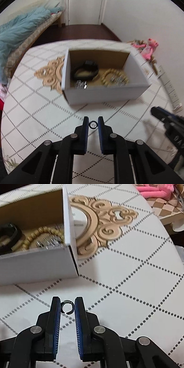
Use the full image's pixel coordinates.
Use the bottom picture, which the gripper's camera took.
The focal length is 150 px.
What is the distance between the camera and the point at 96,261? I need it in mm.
Approximately 209 millimeters
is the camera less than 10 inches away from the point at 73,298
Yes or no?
Yes
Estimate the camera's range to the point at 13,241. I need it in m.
Approximately 0.22 meters
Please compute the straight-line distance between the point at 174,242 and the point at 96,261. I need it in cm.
Approximately 67 centimeters
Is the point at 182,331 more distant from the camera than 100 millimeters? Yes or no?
Yes
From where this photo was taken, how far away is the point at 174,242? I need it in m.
Approximately 0.69 meters
